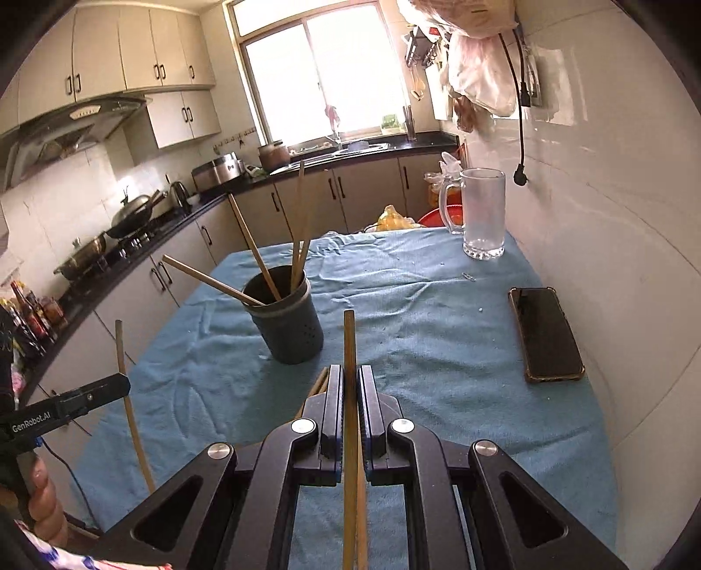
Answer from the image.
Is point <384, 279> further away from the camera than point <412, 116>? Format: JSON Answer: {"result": false}
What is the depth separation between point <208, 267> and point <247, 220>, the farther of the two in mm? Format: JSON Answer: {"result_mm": 261}
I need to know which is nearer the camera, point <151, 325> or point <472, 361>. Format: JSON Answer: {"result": "point <472, 361>"}
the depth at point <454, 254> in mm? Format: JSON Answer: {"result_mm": 455}
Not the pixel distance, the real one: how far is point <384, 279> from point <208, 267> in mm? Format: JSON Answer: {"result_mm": 1274}
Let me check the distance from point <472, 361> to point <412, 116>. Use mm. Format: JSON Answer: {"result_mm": 1791}
